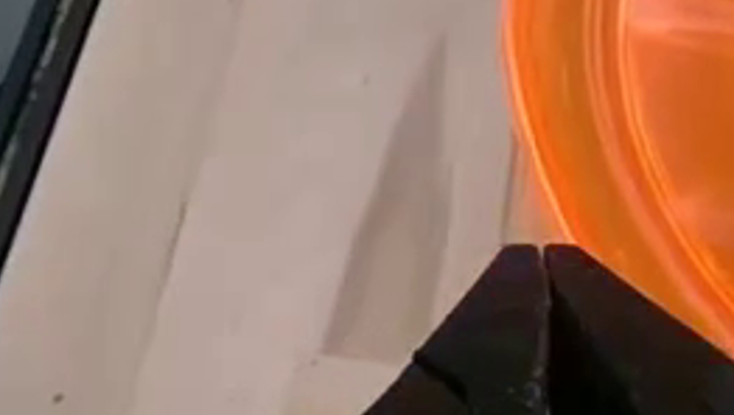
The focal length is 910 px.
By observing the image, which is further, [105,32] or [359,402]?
[105,32]

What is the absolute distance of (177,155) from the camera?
0.300m

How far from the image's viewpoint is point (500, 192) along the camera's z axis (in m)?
0.285

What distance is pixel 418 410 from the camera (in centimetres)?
6.7

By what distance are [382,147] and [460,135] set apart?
2.5cm

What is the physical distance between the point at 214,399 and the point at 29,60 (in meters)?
0.137

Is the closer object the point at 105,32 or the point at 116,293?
the point at 116,293

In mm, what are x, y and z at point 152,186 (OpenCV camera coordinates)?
(-67, -7, 297)

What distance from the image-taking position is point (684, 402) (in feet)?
0.218

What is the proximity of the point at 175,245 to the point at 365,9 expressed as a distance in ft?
0.332

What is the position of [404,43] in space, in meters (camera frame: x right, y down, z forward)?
(0.013, -0.056, 0.307)

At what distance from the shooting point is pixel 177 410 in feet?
0.888

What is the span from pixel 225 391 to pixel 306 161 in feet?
0.242

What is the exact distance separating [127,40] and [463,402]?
0.901 feet

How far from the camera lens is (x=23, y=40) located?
0.326 meters

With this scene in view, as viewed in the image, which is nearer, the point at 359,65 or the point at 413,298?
the point at 413,298

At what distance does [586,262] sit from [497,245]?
0.599 ft

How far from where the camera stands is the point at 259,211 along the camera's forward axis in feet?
0.952

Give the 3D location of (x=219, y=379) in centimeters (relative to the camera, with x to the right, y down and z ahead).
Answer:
(-4.1, 4.9, 27.3)

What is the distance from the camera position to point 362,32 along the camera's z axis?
0.310 m

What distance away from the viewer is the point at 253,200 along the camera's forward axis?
0.292 meters
